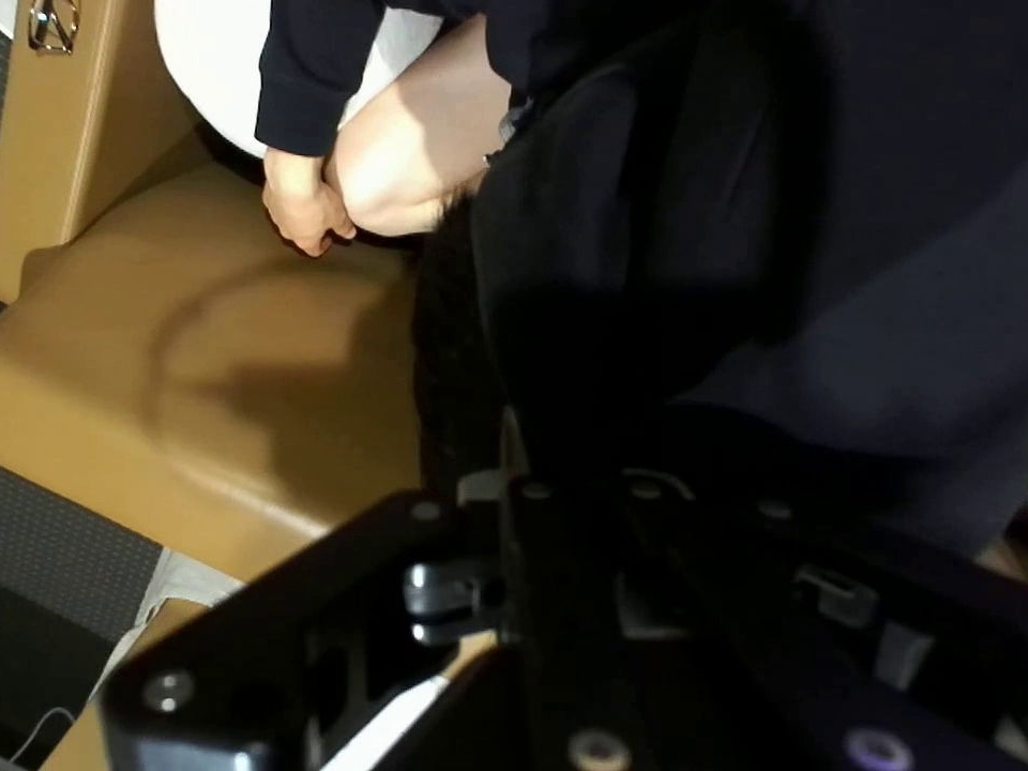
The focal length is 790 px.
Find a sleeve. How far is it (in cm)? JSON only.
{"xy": [321, 35], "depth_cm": 64.0}
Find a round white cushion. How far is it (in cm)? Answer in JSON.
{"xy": [212, 33], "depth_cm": 71.4}
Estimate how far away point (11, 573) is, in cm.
202.3
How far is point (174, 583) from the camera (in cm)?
95.5
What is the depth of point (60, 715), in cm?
222.6
